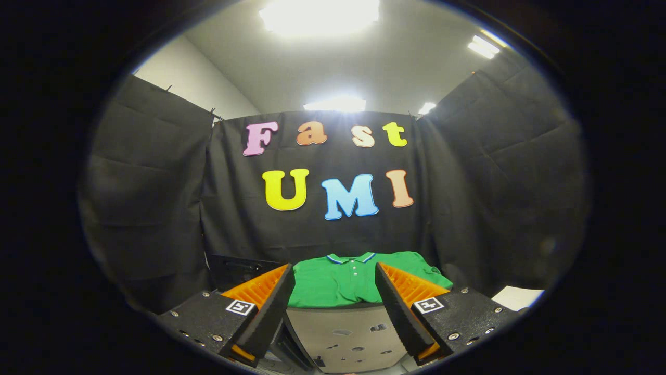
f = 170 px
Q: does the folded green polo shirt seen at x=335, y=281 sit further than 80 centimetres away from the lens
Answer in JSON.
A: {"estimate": false}
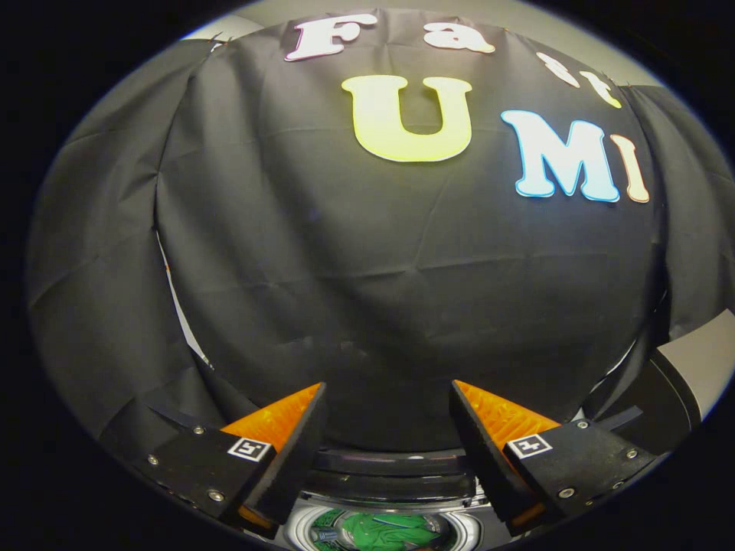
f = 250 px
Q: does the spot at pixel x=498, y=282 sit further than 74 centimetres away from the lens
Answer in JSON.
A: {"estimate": false}
